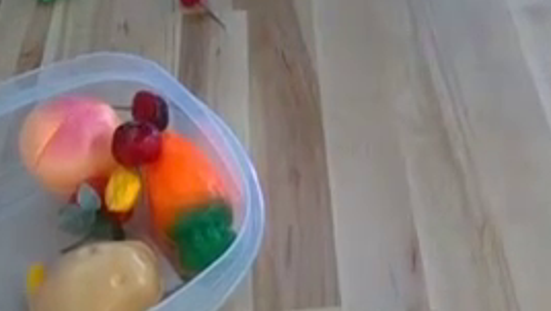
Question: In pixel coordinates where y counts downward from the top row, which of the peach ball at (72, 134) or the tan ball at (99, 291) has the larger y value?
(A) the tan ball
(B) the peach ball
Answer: A

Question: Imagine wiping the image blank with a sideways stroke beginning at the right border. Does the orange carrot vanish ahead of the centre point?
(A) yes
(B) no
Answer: B

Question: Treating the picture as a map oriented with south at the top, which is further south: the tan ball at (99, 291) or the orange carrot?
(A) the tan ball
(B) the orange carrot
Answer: B

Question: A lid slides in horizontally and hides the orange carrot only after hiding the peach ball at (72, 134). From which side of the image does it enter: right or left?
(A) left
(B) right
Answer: A

